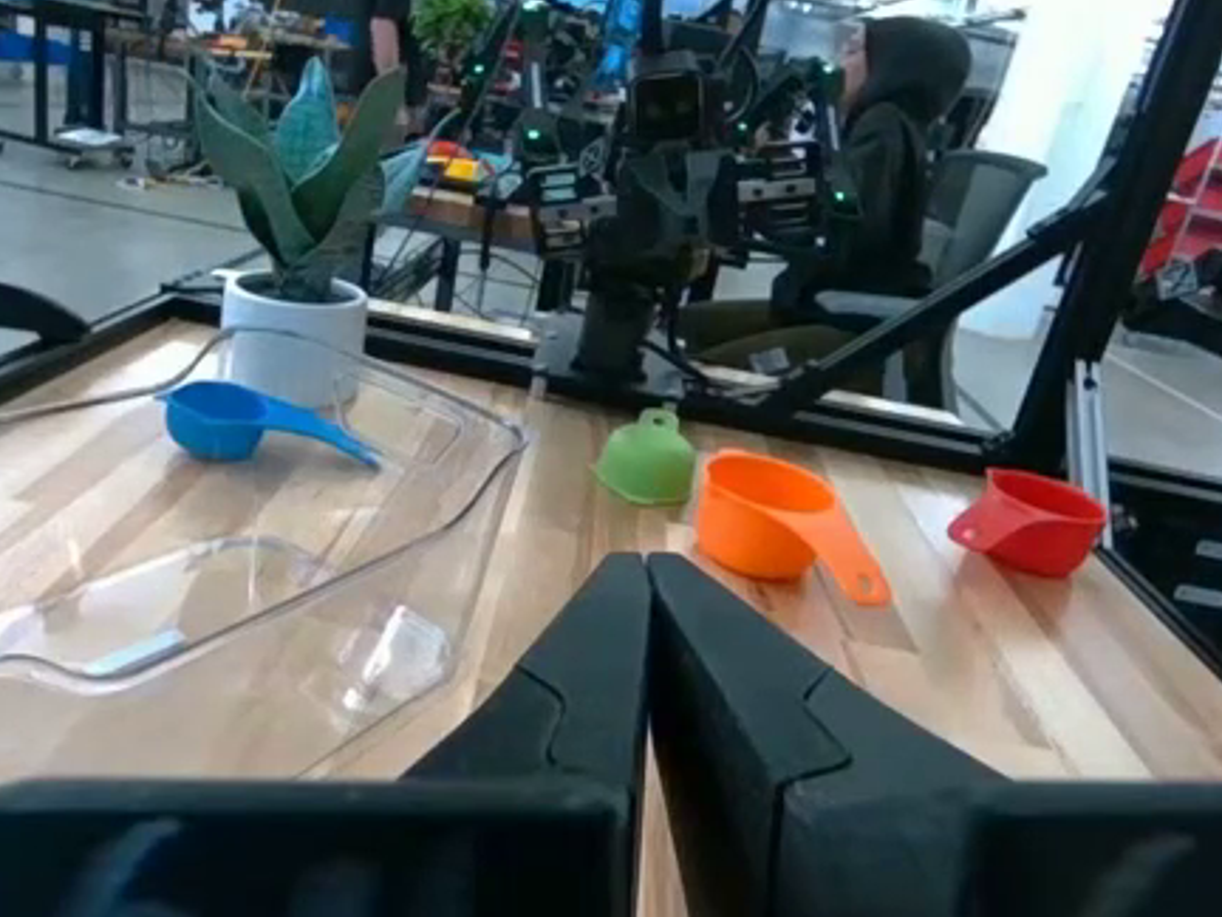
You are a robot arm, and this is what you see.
Compute the norm of the vector from the blue measuring cup seen at (219, 414) to the red cup seen at (1031, 525). Give it in cm. No need to be exact. Format: JSON
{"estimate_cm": 51}
The red cup seen at (1031, 525) is how far from the camera in cm? No need to be exact. Format: JSON
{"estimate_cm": 58}
Ignore everything else; how wide is the red cup seen at (1031, 525) in cm? No need to be exact. Format: JSON
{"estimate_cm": 8}
How far from the orange cup seen at (773, 525) is the green cup seen at (649, 457) in cm? No need to be exact. Format: JSON
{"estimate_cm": 12}
